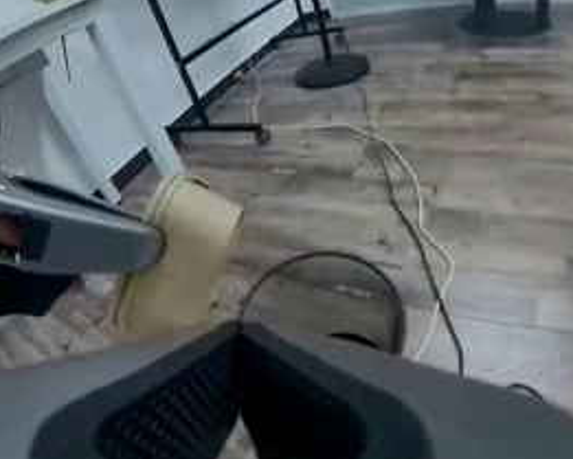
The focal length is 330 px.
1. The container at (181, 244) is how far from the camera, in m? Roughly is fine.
It's roughly 0.19 m from the lens.
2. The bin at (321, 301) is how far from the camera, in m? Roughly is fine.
It's roughly 0.80 m from the lens.
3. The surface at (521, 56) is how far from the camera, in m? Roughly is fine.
It's roughly 1.32 m from the lens.
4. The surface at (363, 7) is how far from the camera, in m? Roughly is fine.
It's roughly 2.36 m from the lens.
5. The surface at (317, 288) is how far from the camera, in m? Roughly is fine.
It's roughly 0.82 m from the lens.
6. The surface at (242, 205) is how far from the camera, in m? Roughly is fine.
It's roughly 1.10 m from the lens.
